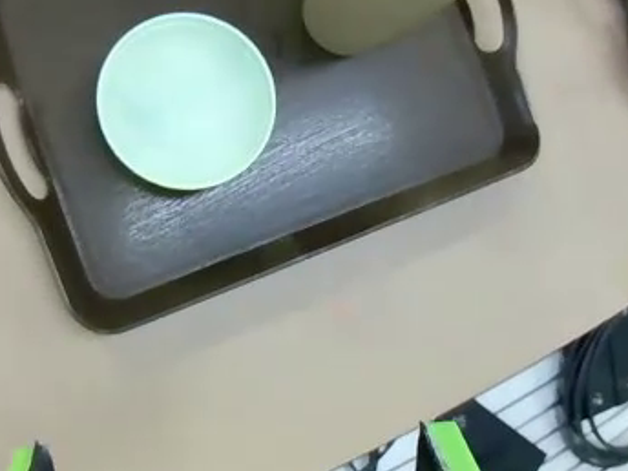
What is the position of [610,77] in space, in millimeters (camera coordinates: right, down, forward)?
(293, -155, 597)

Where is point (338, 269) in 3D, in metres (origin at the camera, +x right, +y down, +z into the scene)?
(0.019, 0.025, 0.495)

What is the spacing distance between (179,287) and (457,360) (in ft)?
0.759

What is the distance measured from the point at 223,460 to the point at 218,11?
331 millimetres

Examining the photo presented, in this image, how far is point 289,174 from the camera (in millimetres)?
479

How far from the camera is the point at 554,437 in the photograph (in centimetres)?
71.9

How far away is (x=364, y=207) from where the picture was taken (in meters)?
0.495

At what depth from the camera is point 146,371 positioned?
44.6cm

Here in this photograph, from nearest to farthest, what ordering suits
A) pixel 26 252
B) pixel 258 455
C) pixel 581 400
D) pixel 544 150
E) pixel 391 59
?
1. pixel 26 252
2. pixel 258 455
3. pixel 391 59
4. pixel 544 150
5. pixel 581 400

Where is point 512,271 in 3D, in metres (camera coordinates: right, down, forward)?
(0.168, 0.030, 0.544)

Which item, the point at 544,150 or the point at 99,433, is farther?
the point at 544,150

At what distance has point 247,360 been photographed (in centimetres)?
47.0

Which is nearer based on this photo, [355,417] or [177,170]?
[177,170]

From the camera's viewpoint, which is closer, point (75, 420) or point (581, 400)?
point (75, 420)

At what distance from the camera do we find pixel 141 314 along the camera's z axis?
1.397ft

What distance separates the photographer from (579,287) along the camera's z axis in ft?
1.861

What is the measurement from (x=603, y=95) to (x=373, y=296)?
0.310 meters

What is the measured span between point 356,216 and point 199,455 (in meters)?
0.209

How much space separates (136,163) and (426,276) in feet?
0.788

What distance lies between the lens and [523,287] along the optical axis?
0.547 metres

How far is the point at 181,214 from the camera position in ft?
1.485

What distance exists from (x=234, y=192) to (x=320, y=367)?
14.4cm

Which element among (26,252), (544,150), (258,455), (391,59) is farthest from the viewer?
(544,150)
